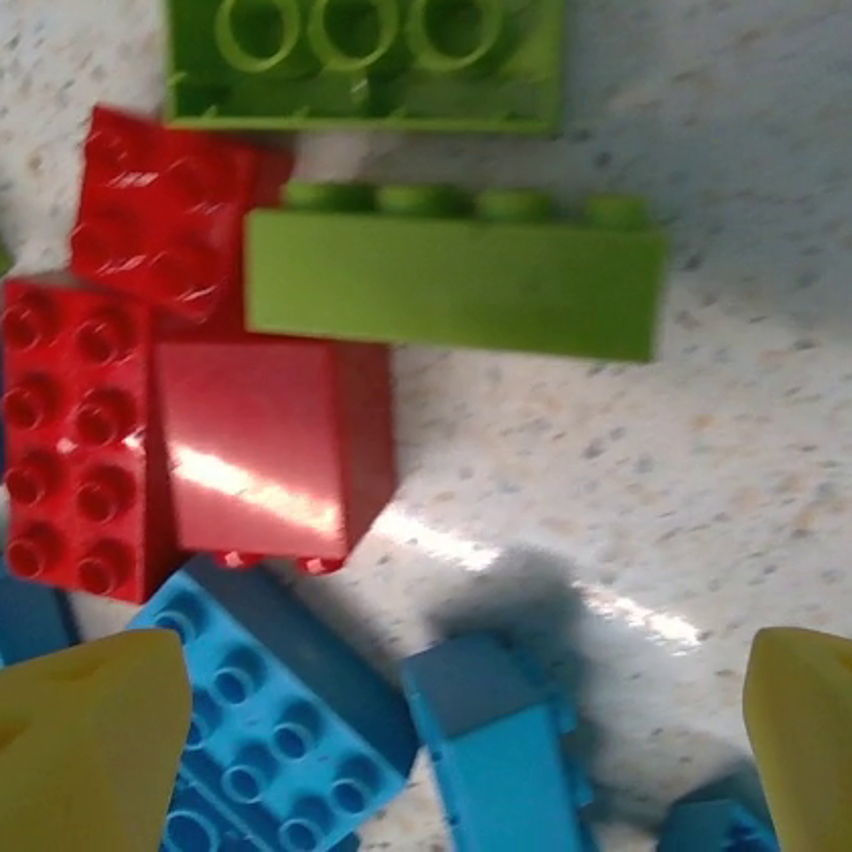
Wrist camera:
**Turning the image 90 degrees clockwise, in which half would the red legos at 272,447 land, bottom or top?
A) bottom
B) top**
B

**Suppose a light puff of air blows the red legos at 272,447 slightly toward the camera's right. Do the red legos at 272,447 and the lime green brick at 453,280 end up further apart or closer together?
A) closer together
B) further apart**
A

